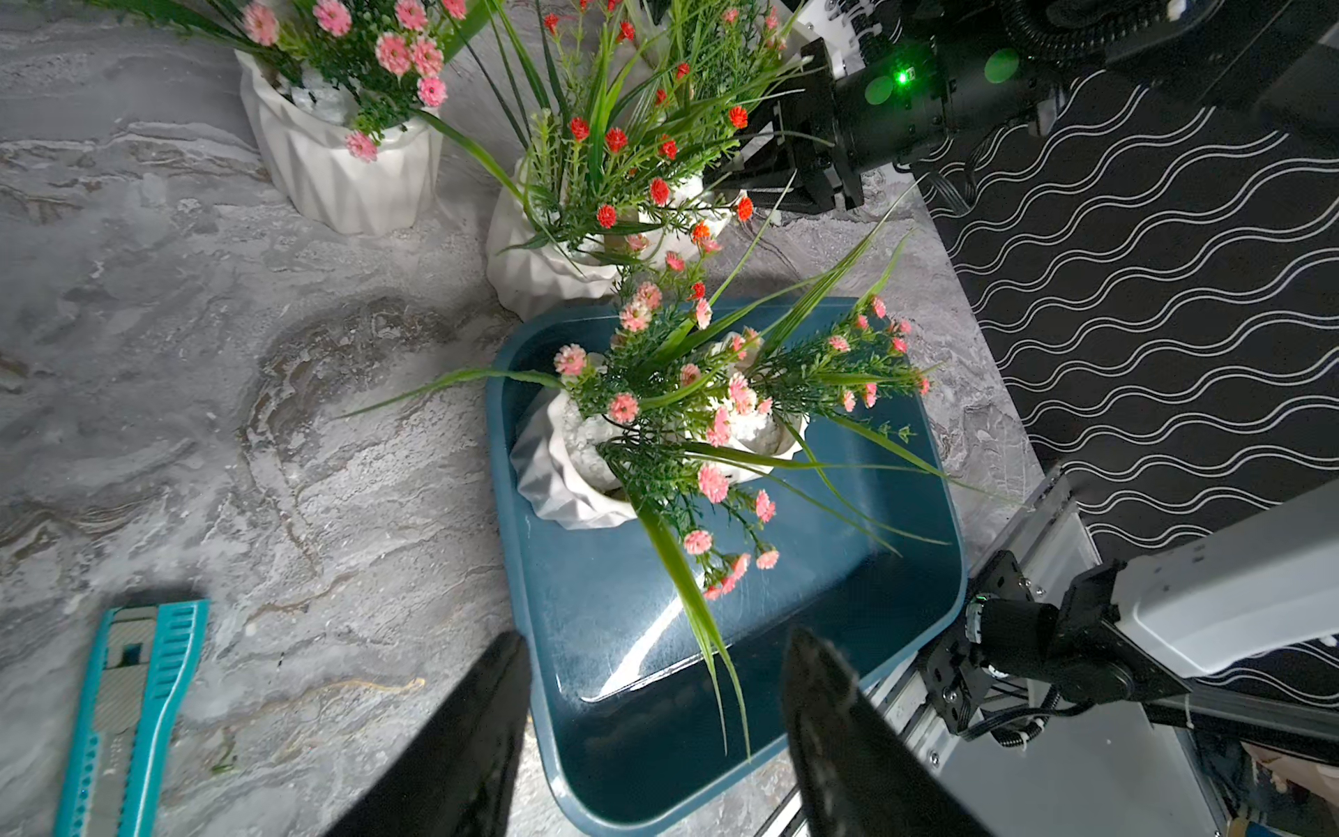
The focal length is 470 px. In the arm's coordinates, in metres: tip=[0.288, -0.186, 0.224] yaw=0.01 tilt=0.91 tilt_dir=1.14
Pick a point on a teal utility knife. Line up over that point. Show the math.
Teal utility knife: at (146, 649)
Where the gripper would land: (513, 610)
Gap right in the picture: about -0.136 m
Gap up in the picture: about -0.014 m
Picture right, in the arm's axes = (cos(yaw), sin(yaw)) = (cos(0.01), sin(0.01)) = (1.000, 0.010)
Picture up, in the arm's axes = (-sin(yaw), cos(yaw)) = (-0.010, 1.000)
Move = gap right * picture right + gap up * picture up = -0.136 * (1.000, 0.010) + (-0.014) * (-0.010, 1.000) = (-0.136, -0.015) m
New position = tip + move = (0.288, -0.186) + (-0.136, -0.015) = (0.152, -0.201) m
Length of the move = sqrt((-0.136)^2 + (-0.015)^2) = 0.137 m
Already lined up (within 0.02 m)? 0.137 >= 0.02, so no
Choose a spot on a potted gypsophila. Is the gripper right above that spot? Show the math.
Potted gypsophila: at (341, 62)
Where the gripper would land: (513, 610)
Gap right in the picture: about -0.098 m
Gap up in the picture: about 0.200 m
Picture right, in the arm's axes = (cos(yaw), sin(yaw)) = (cos(0.01), sin(0.01)) = (1.000, 0.010)
Picture up, in the arm's axes = (-sin(yaw), cos(yaw)) = (-0.010, 1.000)
Move = gap right * picture right + gap up * picture up = -0.098 * (1.000, 0.010) + 0.200 * (-0.010, 1.000) = (-0.100, 0.199) m
New position = tip + move = (0.288, -0.186) + (-0.100, 0.199) = (0.188, 0.013) m
Length of the move = sqrt((-0.100)^2 + 0.199^2) = 0.223 m
Lined up (within 0.02 m)? 0.223 >= 0.02, so no
